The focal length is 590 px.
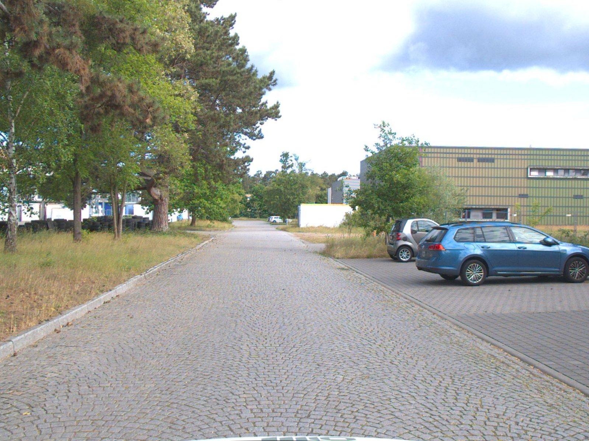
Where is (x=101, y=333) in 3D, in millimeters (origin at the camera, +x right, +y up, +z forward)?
(-2561, -1435, 7835)

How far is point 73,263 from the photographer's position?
1312 centimetres

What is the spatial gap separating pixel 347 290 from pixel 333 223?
50528 mm

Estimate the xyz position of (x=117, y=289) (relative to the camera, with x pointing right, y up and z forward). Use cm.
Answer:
(-362, -134, 1207)

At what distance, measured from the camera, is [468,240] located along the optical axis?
48.2 feet

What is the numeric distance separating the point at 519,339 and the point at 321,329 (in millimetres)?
2732

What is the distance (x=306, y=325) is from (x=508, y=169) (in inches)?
3008

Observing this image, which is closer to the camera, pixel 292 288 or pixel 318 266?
pixel 292 288

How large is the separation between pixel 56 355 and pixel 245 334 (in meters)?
2.34

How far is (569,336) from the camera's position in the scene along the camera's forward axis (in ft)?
27.9

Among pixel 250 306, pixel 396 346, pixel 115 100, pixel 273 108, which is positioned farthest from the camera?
pixel 273 108

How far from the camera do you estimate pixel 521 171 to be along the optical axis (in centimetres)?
7930

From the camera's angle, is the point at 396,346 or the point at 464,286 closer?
the point at 396,346

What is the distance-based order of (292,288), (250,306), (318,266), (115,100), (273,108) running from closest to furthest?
(250,306), (115,100), (292,288), (318,266), (273,108)

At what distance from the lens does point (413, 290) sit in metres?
13.7

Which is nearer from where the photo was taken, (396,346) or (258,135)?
(396,346)

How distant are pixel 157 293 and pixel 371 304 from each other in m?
4.29

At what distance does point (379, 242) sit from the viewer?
83.2 feet

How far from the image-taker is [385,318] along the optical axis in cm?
948

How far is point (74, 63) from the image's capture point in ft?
36.8

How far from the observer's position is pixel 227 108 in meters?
29.8

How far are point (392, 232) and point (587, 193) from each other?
67.2m

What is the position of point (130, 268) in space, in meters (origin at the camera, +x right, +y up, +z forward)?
(-4.06, -1.14, 14.64)
